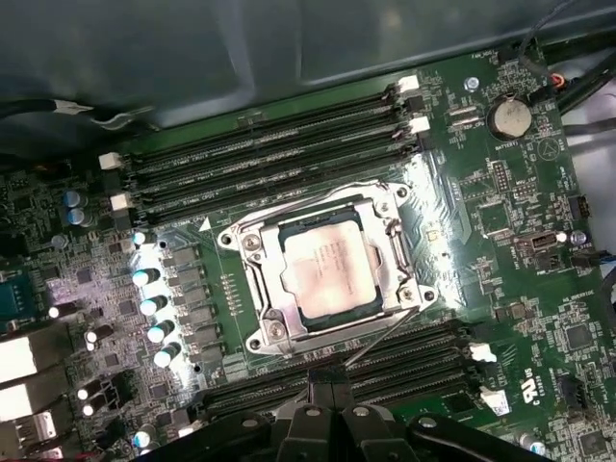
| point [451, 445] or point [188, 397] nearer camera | Point [451, 445] |
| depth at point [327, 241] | 191 millimeters |
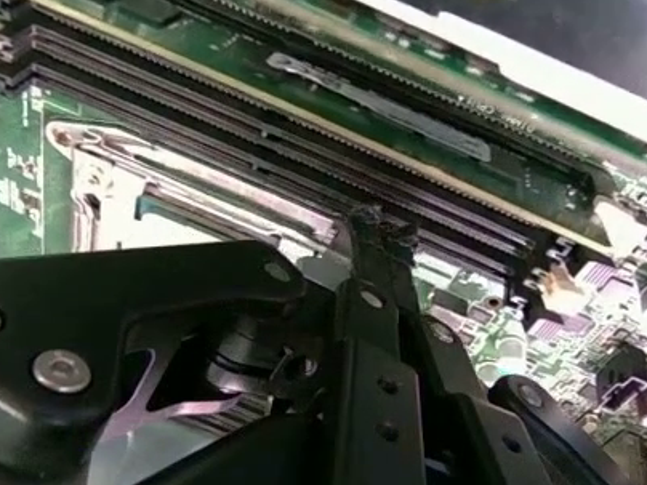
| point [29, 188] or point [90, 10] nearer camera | Point [90, 10] |
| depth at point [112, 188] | 174 millimeters |
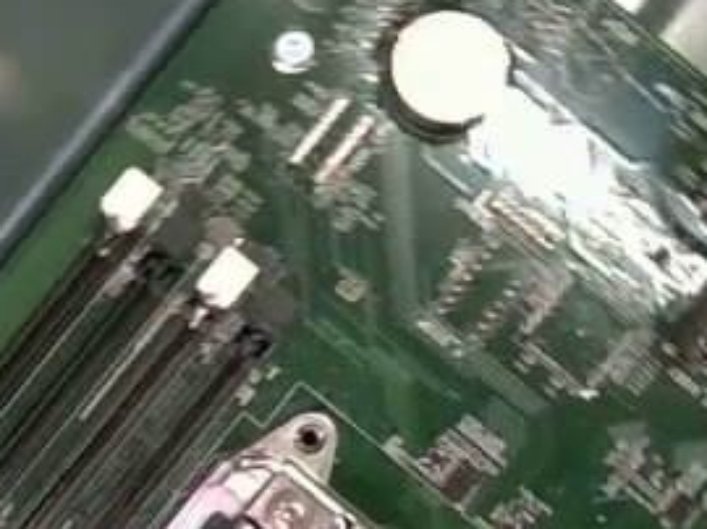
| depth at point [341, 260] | 190 millimeters |
